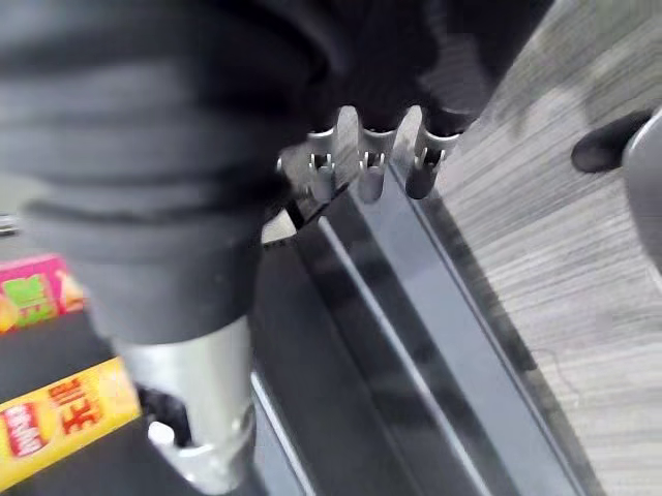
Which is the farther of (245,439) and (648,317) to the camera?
(648,317)

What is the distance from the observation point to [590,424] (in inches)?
23.21

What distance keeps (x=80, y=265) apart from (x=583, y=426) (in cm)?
83.4

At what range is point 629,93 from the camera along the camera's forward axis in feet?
1.51

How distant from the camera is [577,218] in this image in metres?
0.54

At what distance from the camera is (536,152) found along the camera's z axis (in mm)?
549

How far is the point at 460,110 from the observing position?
0.10 m

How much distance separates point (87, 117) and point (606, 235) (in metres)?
0.69

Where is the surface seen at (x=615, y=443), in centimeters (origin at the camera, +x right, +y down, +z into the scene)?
(54.9, 34.3, 56.9)

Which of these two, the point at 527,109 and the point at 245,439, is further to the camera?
the point at 527,109

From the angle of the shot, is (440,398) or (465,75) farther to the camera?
(440,398)

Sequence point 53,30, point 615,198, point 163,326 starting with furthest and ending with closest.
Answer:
point 615,198
point 163,326
point 53,30

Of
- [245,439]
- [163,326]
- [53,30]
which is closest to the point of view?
[53,30]

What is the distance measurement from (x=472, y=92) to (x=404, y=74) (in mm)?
25

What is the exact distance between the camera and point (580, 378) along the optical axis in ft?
1.92

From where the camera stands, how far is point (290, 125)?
0.06m

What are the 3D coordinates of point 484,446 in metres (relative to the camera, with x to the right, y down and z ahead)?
(0.302, 0.346, 0.577)

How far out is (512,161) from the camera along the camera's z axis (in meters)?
0.57

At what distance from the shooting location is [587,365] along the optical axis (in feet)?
1.88

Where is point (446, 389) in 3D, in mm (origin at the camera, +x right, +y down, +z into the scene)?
(240, 249, 603)

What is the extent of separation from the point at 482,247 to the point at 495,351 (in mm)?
210

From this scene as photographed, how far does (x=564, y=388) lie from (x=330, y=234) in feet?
1.81

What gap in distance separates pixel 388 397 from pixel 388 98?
2.290 feet
